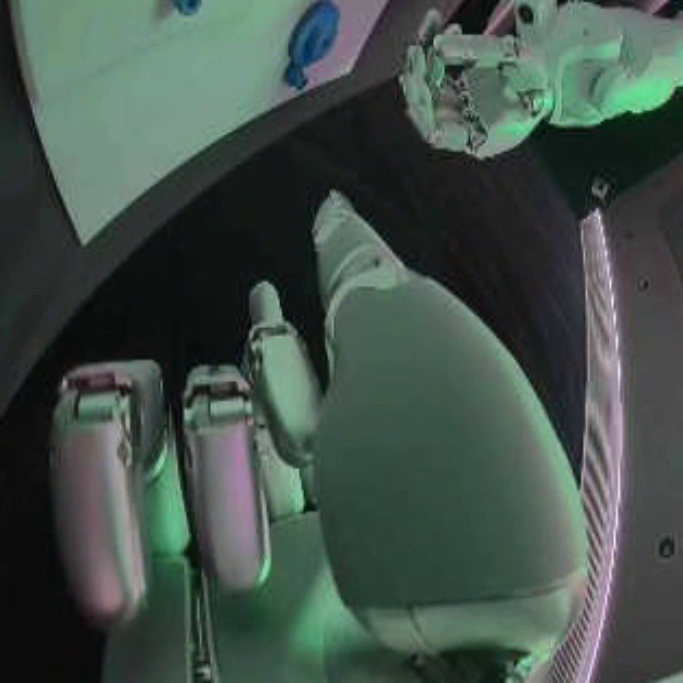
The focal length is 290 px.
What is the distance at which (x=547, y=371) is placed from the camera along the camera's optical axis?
1180mm

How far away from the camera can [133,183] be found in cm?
18.3

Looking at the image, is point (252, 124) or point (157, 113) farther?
point (252, 124)

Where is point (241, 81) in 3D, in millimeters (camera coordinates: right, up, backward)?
(-88, 182, -208)

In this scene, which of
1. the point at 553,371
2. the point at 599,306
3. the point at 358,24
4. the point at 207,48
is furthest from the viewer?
the point at 599,306

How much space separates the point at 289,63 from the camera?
0.241m

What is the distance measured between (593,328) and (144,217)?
2.397 m

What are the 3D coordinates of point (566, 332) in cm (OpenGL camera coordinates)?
(130.1, 3.6, -138.8)

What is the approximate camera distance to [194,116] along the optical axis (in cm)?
19.2

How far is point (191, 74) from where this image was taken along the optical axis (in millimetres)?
158

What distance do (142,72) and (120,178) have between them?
0.070m

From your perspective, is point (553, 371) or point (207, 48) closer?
point (207, 48)

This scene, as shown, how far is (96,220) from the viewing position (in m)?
0.168

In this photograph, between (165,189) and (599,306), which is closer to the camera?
(165,189)

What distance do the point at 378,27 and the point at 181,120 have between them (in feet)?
1.060

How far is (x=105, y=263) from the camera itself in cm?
21.7

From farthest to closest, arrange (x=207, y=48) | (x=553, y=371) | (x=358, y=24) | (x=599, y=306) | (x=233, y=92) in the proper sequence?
1. (x=599, y=306)
2. (x=553, y=371)
3. (x=358, y=24)
4. (x=233, y=92)
5. (x=207, y=48)

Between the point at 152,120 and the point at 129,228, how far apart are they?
3.95 inches

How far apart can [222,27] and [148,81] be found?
59 millimetres

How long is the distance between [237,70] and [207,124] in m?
0.047

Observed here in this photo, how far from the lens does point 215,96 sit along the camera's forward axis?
197 mm

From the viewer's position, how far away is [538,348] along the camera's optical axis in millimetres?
1170

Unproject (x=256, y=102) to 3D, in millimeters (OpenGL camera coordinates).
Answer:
(-88, 195, -254)
